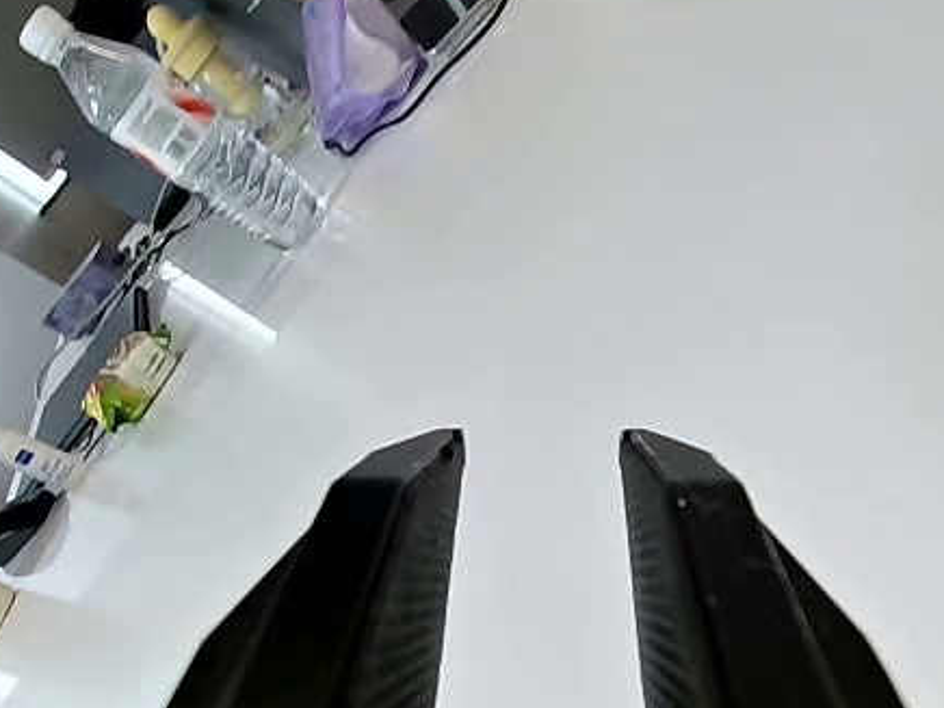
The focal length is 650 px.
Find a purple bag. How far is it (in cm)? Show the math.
Location: (358, 59)
Opposite edges: (309, 90), (395, 20)
Apparent size = √((395 − 309)² + (90 − 20)²) = 111 px
Physical size ≈ 10.9 cm
Distance from the camera = focal length × physical size / apparent size = 650 × 10.9 / 111 = 63.8 cm
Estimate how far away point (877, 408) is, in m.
0.167
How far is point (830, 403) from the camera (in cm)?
17.7
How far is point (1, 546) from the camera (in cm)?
69.3
